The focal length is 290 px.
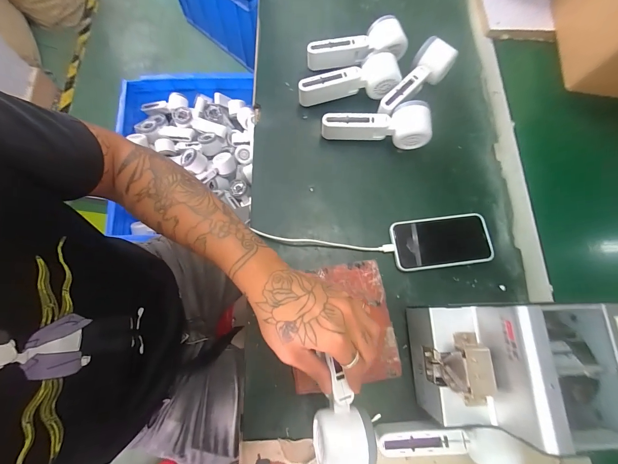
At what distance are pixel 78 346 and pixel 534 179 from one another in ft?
2.760

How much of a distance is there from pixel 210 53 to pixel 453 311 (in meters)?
1.752

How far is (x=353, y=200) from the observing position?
45.6 centimetres

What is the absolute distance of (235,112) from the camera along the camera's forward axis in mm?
969

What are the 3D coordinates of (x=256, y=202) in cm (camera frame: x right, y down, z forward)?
(-8.2, -4.6, 44.6)

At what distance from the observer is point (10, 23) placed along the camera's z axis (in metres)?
1.265

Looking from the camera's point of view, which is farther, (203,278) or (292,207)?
(203,278)

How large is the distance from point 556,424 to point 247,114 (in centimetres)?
95.3

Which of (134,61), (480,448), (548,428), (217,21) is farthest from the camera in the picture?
(134,61)

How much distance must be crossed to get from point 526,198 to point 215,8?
1408 mm

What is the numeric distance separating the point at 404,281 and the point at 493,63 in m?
0.443

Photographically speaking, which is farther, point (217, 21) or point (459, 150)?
point (217, 21)

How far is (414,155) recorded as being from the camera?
1.561 ft

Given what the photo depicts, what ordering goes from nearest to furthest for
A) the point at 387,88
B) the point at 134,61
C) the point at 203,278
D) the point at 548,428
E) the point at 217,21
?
the point at 548,428
the point at 387,88
the point at 203,278
the point at 217,21
the point at 134,61

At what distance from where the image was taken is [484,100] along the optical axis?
1.623 ft

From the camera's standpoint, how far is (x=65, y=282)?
0.255 meters

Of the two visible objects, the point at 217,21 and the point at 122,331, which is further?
the point at 217,21

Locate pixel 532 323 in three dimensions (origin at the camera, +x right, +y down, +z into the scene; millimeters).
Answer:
(208, 85, 266)

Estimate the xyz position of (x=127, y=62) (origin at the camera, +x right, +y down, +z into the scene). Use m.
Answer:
(-0.905, -0.849, 1.426)

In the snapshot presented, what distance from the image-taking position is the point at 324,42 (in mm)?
479

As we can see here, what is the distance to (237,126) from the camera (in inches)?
39.07

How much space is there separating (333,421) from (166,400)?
321mm

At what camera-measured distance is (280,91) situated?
0.497 m
